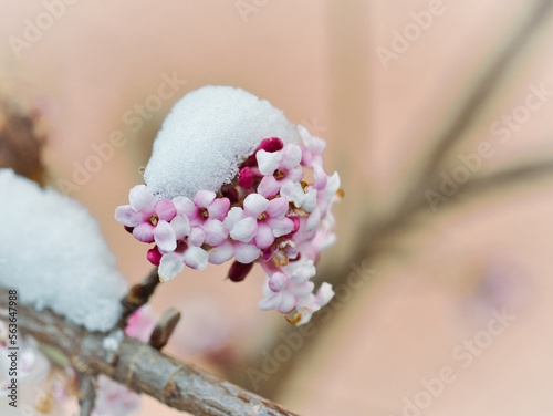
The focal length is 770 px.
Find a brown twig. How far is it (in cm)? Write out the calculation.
Pixel: (138, 295)
Edge pixels: (118, 325), (156, 268)
Size in pixels = √((156 − 118)² + (325 − 268)²) = 69 px
Actual size ≈ 1.2 cm
Depth = focal length × actual size / size in pixels = 770 × 1.2 / 69 = 13.4 cm
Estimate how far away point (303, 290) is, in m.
0.13
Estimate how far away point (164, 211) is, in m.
0.12
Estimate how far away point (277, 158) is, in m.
0.12
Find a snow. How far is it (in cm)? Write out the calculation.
Pixel: (211, 139)
Edge pixels: (144, 178), (270, 104)
Size in pixels = √((270 − 144)² + (178 − 104)²) = 146 px
Actual size ≈ 2.4 cm
Depth = focal length × actual size / size in pixels = 770 × 2.4 / 146 = 12.7 cm
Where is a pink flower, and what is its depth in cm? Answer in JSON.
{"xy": [260, 220], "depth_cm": 12.2}
